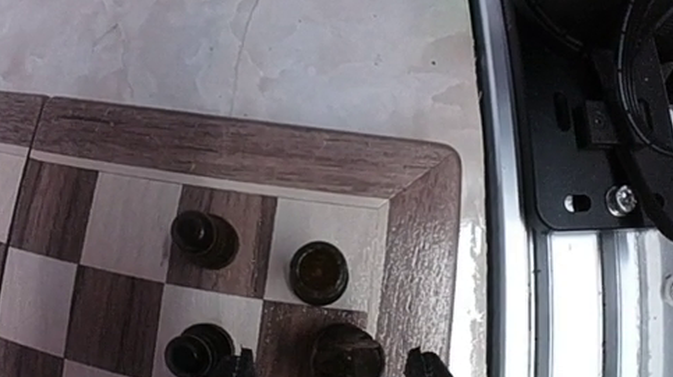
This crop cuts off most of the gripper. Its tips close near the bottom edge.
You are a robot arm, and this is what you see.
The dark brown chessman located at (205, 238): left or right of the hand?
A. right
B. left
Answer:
B
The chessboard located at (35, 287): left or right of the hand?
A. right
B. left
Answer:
B
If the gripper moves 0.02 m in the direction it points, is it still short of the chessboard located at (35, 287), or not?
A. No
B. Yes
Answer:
B
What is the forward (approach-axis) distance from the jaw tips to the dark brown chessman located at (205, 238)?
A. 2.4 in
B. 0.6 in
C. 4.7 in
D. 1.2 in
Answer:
D
